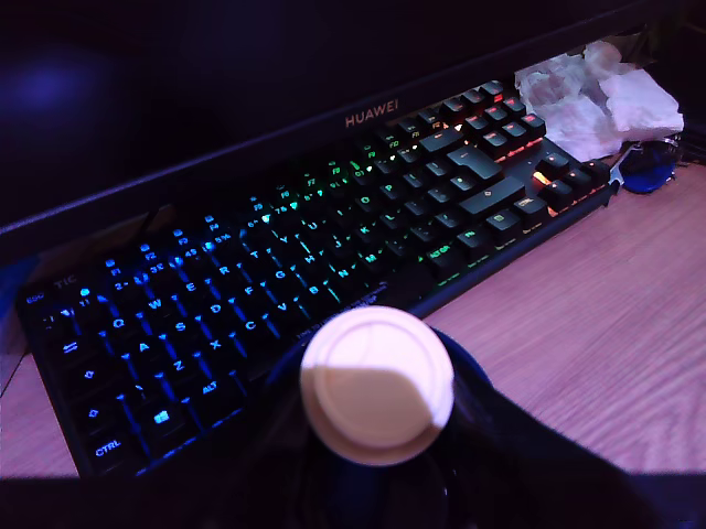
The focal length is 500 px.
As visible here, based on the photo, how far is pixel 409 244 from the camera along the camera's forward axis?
289mm

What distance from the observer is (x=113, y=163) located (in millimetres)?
184

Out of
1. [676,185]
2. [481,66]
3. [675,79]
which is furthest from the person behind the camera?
[675,79]

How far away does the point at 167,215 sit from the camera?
0.960 ft

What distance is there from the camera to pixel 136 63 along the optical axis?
16.7cm

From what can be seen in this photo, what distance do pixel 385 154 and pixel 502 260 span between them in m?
0.103

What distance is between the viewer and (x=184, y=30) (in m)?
0.169

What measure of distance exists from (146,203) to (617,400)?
0.251 meters

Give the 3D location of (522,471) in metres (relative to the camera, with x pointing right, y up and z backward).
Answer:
(0.026, -0.032, -0.078)

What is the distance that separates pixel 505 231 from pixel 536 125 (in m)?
0.107

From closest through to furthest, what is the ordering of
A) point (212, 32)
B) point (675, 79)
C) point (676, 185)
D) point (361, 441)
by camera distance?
point (361, 441)
point (212, 32)
point (676, 185)
point (675, 79)

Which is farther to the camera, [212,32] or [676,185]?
[676,185]

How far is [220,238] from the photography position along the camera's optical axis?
0.284 m

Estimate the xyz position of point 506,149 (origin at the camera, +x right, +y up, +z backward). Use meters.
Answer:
(0.103, 0.082, -0.343)

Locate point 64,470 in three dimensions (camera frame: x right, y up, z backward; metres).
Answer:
(-0.142, -0.098, -0.243)

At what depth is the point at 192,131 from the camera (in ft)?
0.634

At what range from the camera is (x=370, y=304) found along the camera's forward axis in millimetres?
264

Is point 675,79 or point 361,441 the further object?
point 675,79

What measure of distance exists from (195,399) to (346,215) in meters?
0.134

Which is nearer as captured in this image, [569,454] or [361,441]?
[569,454]

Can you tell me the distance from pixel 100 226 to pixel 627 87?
0.373m

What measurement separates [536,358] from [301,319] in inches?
5.29

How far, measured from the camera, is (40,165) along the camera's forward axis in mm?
171
